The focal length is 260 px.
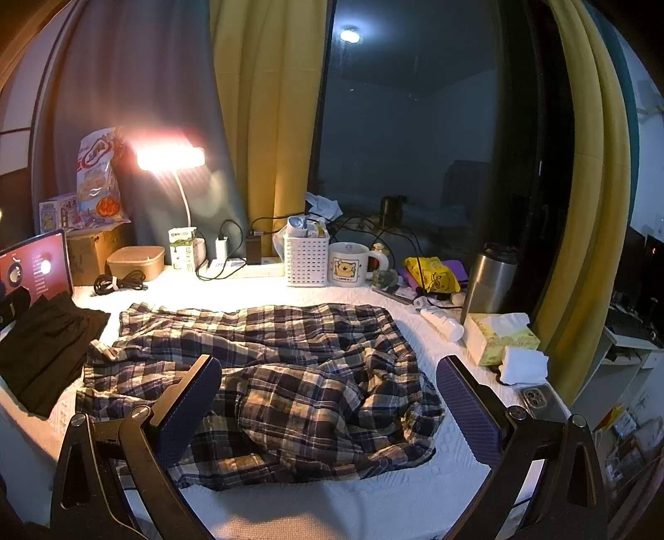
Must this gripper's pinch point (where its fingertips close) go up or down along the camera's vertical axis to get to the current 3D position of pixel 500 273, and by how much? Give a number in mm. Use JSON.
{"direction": "up", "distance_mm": 55}

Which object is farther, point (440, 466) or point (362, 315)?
point (362, 315)

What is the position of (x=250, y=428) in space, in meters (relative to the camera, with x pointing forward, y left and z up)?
(0.203, 0.074, -0.133)

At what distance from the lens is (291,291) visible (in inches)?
21.79

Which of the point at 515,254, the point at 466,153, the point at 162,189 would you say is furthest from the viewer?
the point at 466,153

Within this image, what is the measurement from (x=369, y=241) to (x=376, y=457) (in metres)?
0.56

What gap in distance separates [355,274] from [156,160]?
0.52m

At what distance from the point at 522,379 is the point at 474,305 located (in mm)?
172

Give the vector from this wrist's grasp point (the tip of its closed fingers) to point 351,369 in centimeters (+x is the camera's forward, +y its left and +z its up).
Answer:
(18.2, -2.6, -7.1)

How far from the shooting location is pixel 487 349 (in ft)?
1.07

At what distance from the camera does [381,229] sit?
69.3 cm

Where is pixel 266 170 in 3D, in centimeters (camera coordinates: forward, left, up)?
(53.5, 14.5, 26.3)

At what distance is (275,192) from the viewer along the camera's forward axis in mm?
556

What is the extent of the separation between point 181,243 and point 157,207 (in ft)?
0.45

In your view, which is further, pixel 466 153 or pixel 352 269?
pixel 466 153

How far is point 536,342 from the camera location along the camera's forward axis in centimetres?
31.7

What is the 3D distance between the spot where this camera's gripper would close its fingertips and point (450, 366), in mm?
60

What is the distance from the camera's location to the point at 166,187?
0.51 meters

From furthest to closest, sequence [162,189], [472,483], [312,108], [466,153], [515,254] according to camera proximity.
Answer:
[466,153] → [162,189] → [312,108] → [515,254] → [472,483]

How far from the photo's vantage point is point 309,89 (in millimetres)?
424

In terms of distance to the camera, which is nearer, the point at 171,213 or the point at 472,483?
the point at 472,483

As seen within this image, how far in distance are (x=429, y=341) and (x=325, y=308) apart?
0.624 ft

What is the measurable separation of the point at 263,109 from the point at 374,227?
0.42 metres

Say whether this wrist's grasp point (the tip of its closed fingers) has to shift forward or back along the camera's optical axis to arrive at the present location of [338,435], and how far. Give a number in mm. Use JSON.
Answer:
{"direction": "forward", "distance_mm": 75}

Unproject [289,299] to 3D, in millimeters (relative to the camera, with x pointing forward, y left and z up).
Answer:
(526, 84, -30)

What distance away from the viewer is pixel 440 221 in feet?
2.43

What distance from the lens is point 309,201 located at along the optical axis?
616 mm
